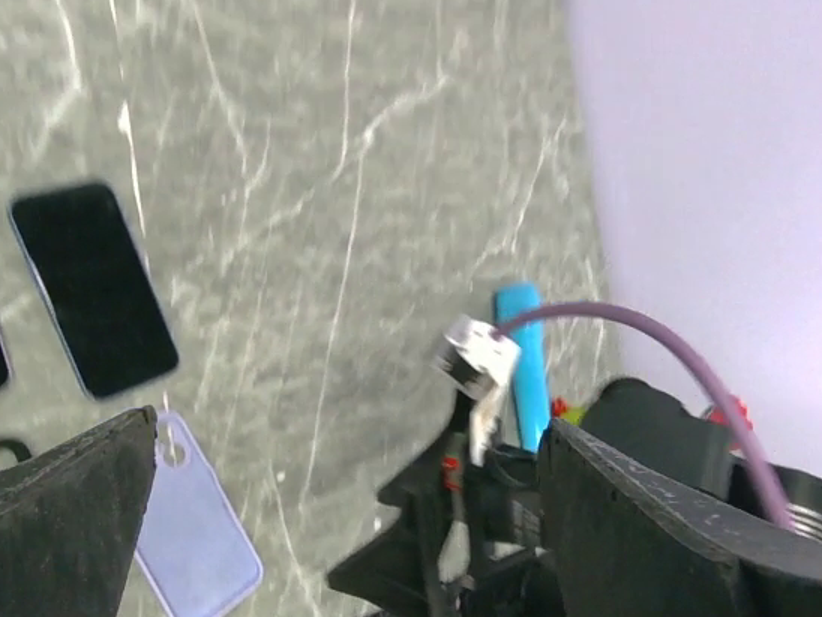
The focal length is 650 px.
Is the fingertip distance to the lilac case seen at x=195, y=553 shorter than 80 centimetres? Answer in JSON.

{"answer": true}

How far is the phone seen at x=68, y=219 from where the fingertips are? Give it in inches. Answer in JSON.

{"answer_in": 14.9}

